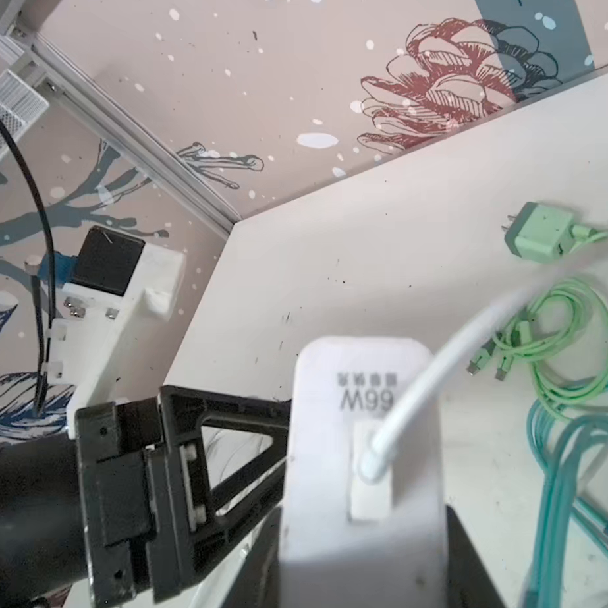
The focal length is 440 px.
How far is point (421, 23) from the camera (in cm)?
50.5
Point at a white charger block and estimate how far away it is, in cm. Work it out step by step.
Pixel: (365, 558)
Edge pixels: (283, 507), (444, 505)
Size in the image = √((444 - 283)² + (507 - 505)²) = 161 px
Physical size ≈ 2.8 cm
Depth = focal length × physical size / size in the image = 440 × 2.8 / 161 = 7.7 cm
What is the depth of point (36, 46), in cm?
62.8
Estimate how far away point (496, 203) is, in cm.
44.3
